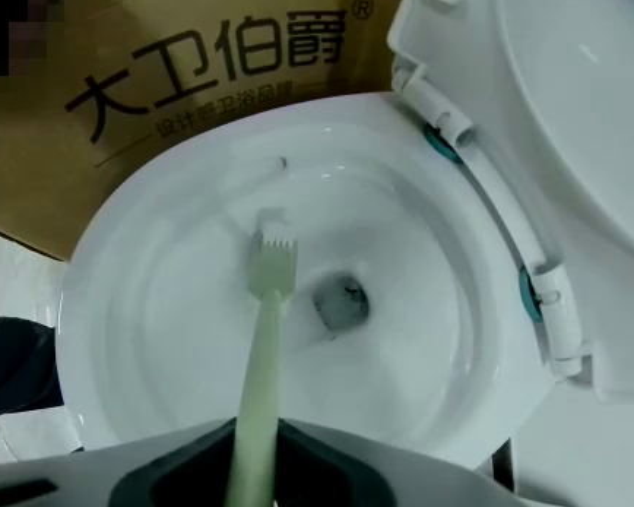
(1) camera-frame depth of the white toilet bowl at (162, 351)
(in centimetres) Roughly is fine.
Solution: ~17 cm
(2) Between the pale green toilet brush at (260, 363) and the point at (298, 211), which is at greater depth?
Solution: the point at (298, 211)
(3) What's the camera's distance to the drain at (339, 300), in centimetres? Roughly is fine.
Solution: ~41 cm
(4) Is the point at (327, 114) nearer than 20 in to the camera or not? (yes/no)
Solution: yes
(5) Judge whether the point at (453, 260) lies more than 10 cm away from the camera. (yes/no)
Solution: yes
